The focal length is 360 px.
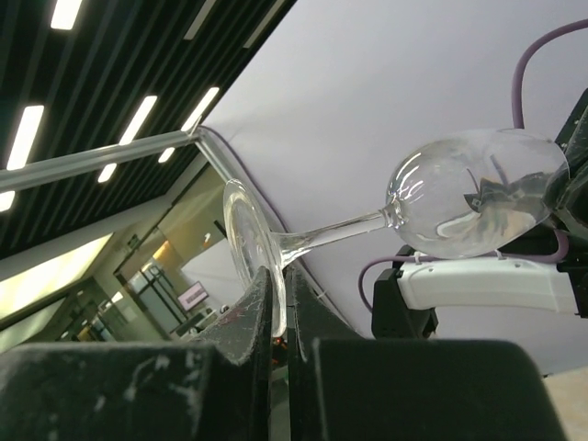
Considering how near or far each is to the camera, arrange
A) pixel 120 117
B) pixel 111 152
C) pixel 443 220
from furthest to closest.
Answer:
pixel 120 117 > pixel 111 152 > pixel 443 220

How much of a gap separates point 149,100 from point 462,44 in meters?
2.823

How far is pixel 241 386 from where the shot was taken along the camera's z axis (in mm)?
47

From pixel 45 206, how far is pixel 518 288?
3.944 metres

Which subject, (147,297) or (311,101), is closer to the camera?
(311,101)

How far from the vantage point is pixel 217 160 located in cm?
99.3

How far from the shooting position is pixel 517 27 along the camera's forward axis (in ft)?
1.948

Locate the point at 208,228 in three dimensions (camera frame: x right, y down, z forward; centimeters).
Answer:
(-113.3, 6.3, 475.9)

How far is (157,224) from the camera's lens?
199.99 inches

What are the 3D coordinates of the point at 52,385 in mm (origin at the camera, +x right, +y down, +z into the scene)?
(-21, 14, 31)

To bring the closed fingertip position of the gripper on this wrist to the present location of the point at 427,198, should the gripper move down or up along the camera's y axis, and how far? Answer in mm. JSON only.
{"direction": "up", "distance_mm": 32}

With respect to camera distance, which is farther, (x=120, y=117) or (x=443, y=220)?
(x=120, y=117)

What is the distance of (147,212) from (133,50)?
285.7 centimetres

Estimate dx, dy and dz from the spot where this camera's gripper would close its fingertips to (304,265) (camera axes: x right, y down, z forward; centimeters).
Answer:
(3.3, 9.4, 84.4)

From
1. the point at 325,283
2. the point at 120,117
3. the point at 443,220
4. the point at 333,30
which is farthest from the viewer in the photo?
the point at 120,117

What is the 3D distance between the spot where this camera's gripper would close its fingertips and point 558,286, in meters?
0.316

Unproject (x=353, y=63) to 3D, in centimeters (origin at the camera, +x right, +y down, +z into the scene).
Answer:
(12.3, -33.1, 74.2)

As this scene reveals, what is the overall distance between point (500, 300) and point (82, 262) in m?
5.434

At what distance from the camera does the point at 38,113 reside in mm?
2230

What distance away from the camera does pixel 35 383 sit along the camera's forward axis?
3.1 centimetres

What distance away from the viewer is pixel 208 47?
2.829 meters

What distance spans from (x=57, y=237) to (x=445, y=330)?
4.348 meters

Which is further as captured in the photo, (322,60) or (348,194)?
(348,194)

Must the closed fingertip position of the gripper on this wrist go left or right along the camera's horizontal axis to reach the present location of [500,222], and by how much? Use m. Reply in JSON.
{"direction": "right", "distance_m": 0.107}

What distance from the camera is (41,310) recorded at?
4825 mm

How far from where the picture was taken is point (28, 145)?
238.7 cm

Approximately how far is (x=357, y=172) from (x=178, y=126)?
333.3 cm
